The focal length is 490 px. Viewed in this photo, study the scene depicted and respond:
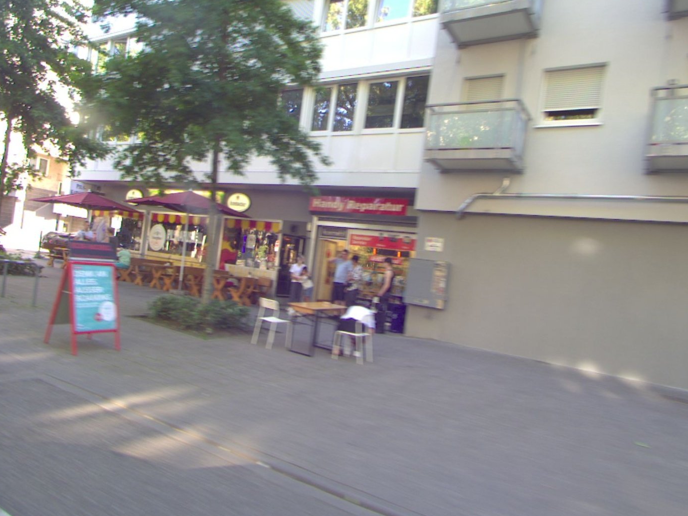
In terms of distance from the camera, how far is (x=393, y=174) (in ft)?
40.5

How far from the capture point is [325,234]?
1441cm

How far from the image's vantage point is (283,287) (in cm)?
1720

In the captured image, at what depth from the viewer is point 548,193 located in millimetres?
10372

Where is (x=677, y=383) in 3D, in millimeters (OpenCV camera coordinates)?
(5937, 2166, 9245)

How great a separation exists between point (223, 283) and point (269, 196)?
3.12 metres

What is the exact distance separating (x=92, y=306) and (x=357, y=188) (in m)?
8.22

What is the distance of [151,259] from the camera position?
1817cm

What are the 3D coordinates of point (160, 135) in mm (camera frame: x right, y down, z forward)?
(-3668, -2353, 9665)

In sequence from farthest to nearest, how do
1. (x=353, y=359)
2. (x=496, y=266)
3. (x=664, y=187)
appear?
(x=496, y=266) → (x=664, y=187) → (x=353, y=359)

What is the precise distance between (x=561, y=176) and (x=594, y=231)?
4.02 ft

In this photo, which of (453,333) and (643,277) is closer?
(643,277)

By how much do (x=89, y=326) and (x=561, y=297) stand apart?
8710 mm

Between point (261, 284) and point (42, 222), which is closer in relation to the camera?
point (261, 284)

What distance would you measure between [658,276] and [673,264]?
31 centimetres

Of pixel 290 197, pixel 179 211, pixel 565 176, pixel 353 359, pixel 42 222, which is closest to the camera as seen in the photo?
pixel 353 359

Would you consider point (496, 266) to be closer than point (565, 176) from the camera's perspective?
No

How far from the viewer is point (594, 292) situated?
10018 millimetres

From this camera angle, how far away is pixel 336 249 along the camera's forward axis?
50.0 feet

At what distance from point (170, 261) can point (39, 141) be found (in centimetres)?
606

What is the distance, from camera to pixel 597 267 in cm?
1005

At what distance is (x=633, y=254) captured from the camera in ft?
32.0

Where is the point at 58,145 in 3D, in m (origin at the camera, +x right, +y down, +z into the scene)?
(-8.14, -3.09, 13.65)
